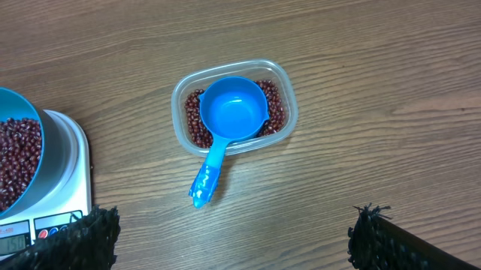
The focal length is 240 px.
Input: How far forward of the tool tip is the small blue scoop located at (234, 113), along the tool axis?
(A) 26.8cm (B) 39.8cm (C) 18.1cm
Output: (A)
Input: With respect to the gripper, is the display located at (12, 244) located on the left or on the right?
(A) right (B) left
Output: (B)
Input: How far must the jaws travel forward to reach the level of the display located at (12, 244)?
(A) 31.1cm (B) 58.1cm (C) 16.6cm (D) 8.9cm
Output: (C)
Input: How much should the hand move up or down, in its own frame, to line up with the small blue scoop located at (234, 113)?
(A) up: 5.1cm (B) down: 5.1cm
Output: (B)
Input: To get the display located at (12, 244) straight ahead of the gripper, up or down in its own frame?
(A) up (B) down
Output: (B)
